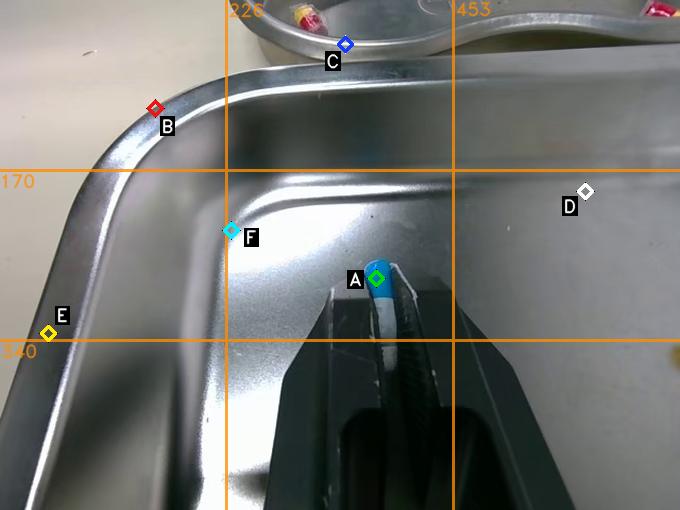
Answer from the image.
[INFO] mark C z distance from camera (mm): 121
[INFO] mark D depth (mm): 118
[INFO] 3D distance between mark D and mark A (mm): 69
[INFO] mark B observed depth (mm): 104
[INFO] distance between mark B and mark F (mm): 36
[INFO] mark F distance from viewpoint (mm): 114
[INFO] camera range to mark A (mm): 98
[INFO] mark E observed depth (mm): 78
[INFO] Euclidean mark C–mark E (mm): 105
